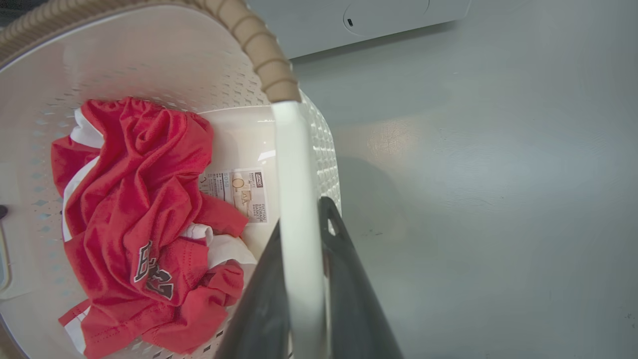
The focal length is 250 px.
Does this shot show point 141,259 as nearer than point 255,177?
Yes

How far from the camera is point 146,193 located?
149 millimetres

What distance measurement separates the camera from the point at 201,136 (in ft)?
0.563

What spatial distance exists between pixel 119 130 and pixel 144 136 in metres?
0.024

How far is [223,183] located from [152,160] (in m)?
0.053

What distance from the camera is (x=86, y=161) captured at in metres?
0.174

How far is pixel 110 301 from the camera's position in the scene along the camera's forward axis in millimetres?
143

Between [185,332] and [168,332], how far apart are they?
0.034 feet

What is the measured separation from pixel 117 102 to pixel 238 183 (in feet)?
0.323

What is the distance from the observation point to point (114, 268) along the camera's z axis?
13.7 cm

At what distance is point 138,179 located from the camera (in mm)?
147

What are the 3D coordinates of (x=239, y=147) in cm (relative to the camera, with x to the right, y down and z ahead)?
(-6.4, -4.1, 20.0)

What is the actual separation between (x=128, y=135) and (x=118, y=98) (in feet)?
0.130

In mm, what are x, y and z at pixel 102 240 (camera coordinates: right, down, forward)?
(-128, 25, 141)

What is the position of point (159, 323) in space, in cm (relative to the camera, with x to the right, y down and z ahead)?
(-10.1, 8.1, 15.2)

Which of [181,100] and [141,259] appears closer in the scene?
[141,259]

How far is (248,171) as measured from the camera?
0.201m

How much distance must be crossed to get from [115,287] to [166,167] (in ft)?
0.259

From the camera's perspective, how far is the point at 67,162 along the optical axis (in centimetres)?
17.5

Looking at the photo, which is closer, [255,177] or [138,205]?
[138,205]

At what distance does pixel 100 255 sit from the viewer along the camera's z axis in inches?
5.59
